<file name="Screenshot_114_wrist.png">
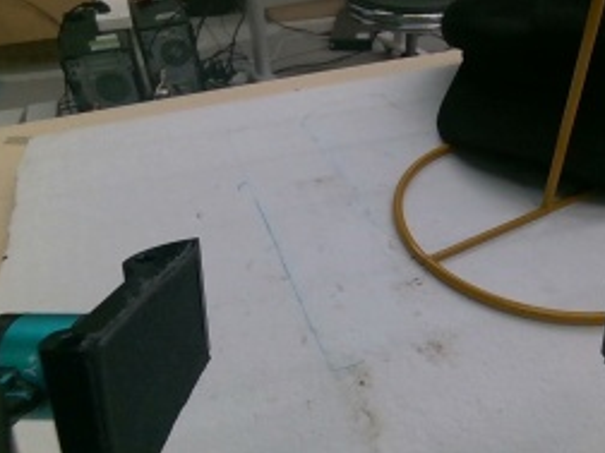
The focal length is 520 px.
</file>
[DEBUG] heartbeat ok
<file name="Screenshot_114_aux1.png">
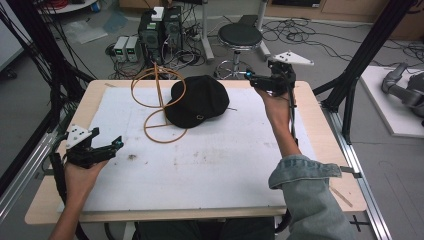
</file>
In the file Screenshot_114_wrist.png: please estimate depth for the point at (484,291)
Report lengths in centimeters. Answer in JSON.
{"value_cm": 23.2}
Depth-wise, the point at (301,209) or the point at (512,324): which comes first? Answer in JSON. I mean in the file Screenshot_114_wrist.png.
{"value": "point at (512,324)"}
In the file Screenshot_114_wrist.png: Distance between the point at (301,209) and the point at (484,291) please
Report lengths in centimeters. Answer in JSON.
{"value_cm": 11.4}
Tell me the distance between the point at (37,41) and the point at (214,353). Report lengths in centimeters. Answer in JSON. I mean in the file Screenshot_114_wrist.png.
{"value_cm": 247.3}
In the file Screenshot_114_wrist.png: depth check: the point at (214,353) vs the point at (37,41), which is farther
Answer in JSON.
{"value": "point at (37,41)"}
